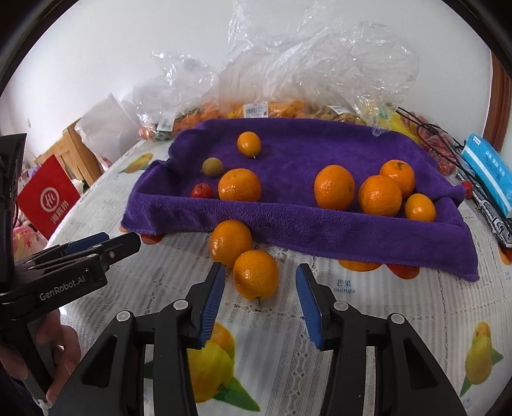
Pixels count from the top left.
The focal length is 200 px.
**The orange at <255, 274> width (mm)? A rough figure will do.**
30 mm

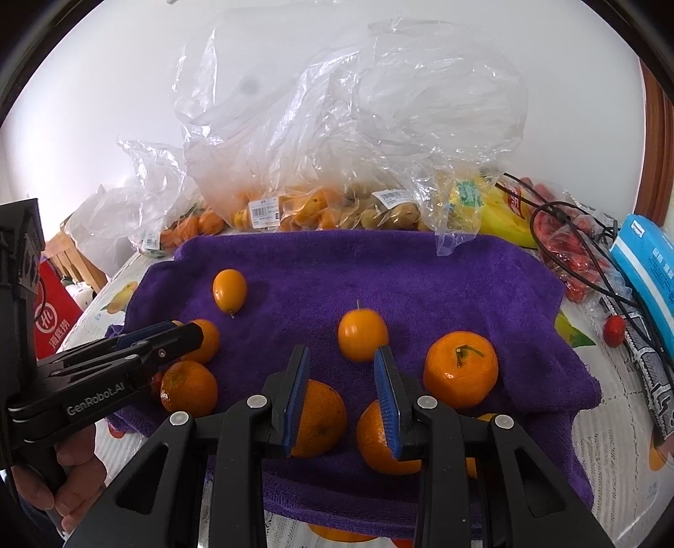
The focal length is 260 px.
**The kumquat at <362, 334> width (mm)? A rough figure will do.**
31 mm

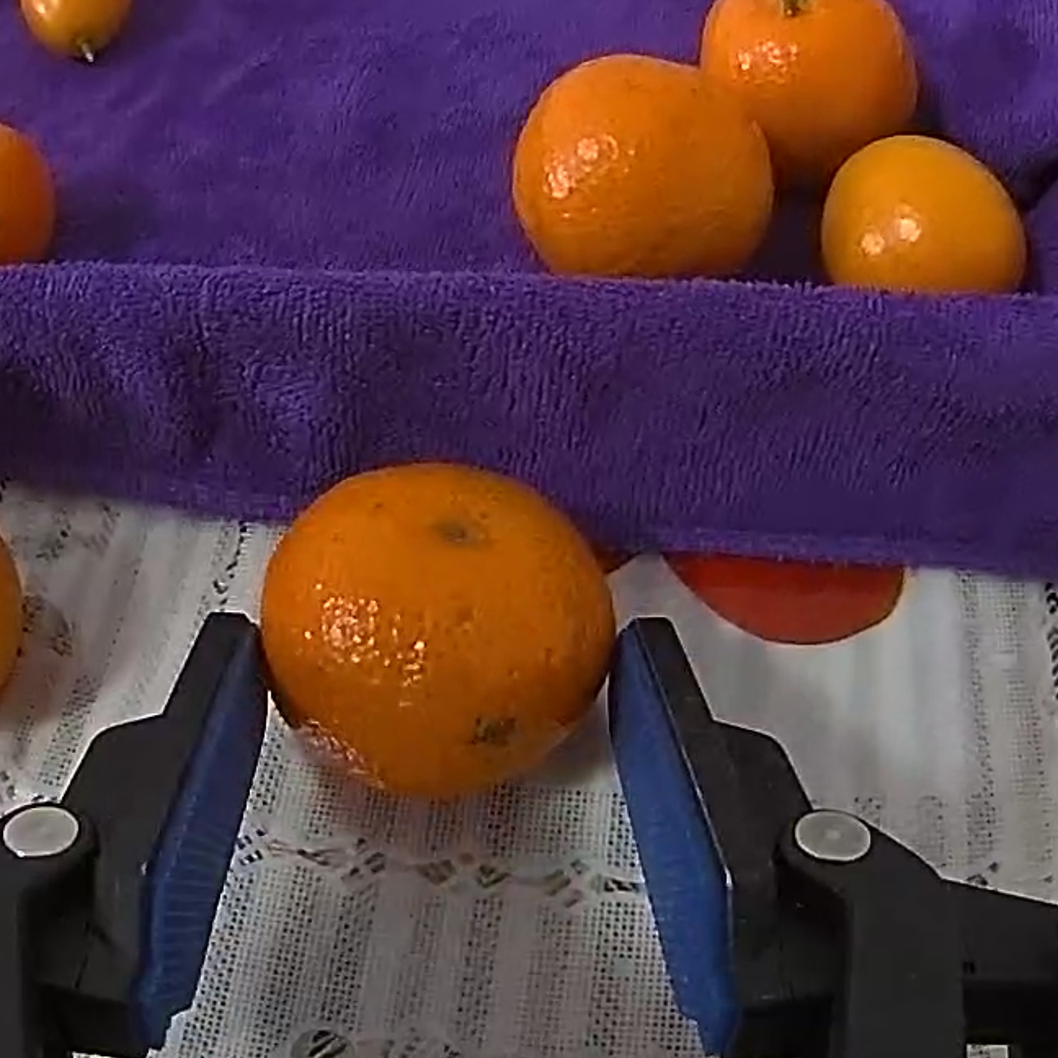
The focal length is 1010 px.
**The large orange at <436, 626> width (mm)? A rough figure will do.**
40 mm

